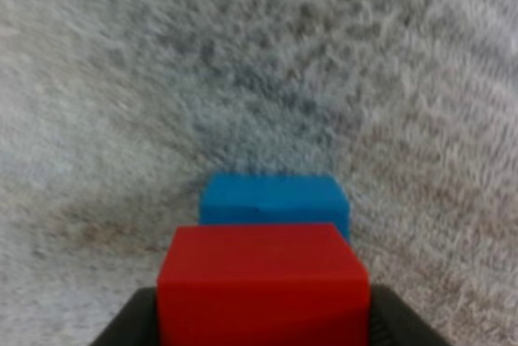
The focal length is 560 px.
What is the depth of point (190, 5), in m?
0.173
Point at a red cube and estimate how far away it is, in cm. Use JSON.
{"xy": [263, 318], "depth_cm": 11.1}
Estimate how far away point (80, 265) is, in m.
0.193
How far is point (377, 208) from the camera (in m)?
0.185
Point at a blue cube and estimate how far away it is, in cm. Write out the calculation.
Position in the image: (275, 201)
Opposite edges: (201, 192), (349, 209)
Size in pixels = sqrt((349 - 201)^2 + (209 - 192)^2) = 149 px
Actual size ≈ 4.1 cm
Depth = focal length * actual size / size in pixels = 560 * 4.1 / 149 = 15.4 cm
